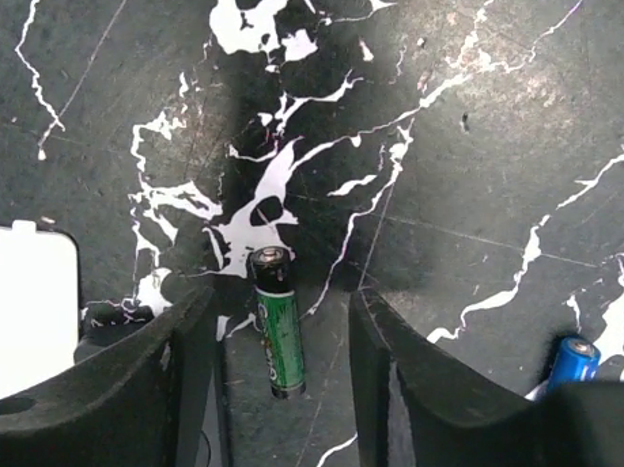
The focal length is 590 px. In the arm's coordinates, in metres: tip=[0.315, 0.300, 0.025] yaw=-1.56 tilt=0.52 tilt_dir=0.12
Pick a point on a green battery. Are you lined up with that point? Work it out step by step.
Green battery: pixel (278, 315)
Spot straight below the gripper: (279, 297)
Offset right in the picture ~ 0.000 m
Offset up in the picture ~ -0.005 m
Picture right, in the arm's axes = (cos(yaw), sin(yaw)) = (cos(-1.56), sin(-1.56)) = (0.011, -1.000)
Picture up, in the arm's axes = (-sin(yaw), cos(yaw)) = (1.000, 0.011)
Move = offset right * picture right + offset up * picture up = 0.000 * (0.011, -1.000) + (-0.005) * (1.000, 0.011) = (-0.005, 0.000) m
Goal = tip + move = (0.315, 0.300) + (-0.005, 0.000) = (0.310, 0.300) m
Length of the move = sqrt((-0.005)**2 + 0.000**2) = 0.005 m
Lined up (within 0.02 m)? 0.005 < 0.02, so yes
